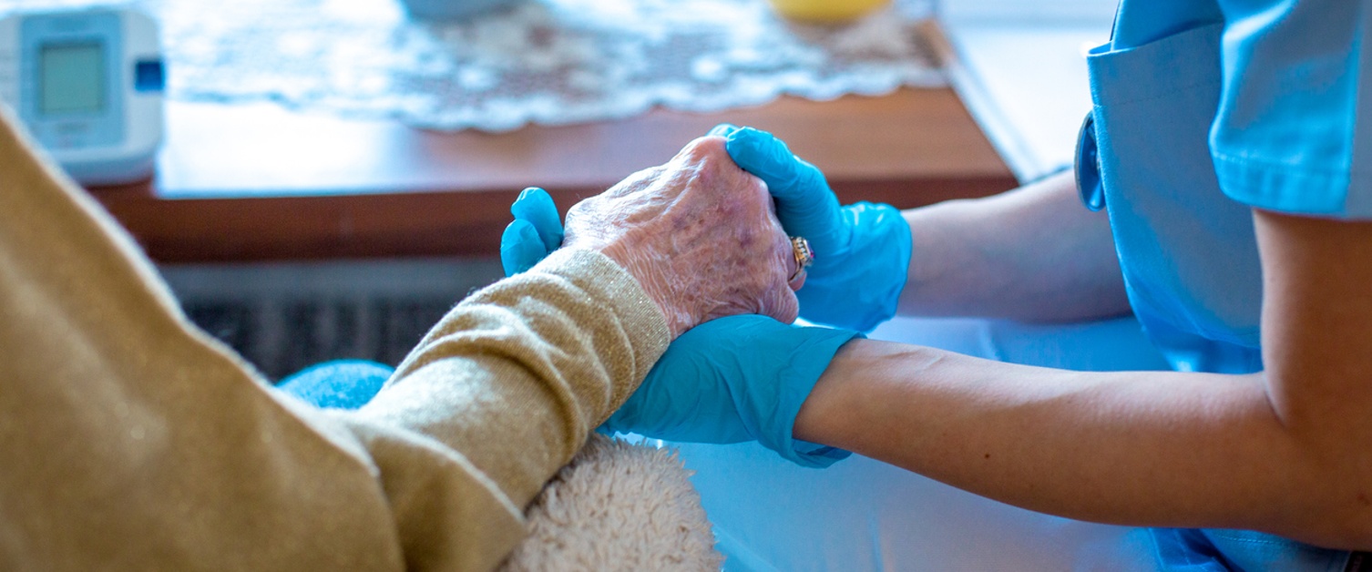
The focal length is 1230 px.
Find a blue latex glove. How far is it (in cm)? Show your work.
Location: (707, 363)
Endpoints: (501, 238), (846, 452)
Size in the image = sqrt((846 - 501)^2 + (452 - 238)^2) = 406 px
True size: about 18.1 cm
Distance from the camera = focal length * true size / size in the image = 1230 * 18.1 / 406 = 54.8 cm
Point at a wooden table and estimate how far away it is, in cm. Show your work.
Location: (485, 172)
Endpoints: (100, 199), (986, 144)
Size in the image = sqrt((986 - 100)^2 + (199 - 144)^2) = 888 px
True size: about 64.2 cm
Distance from the camera = focal length * true size / size in the image = 1230 * 64.2 / 888 = 88.9 cm
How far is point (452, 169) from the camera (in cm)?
88.2
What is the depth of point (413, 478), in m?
0.429
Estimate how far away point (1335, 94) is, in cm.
42.4
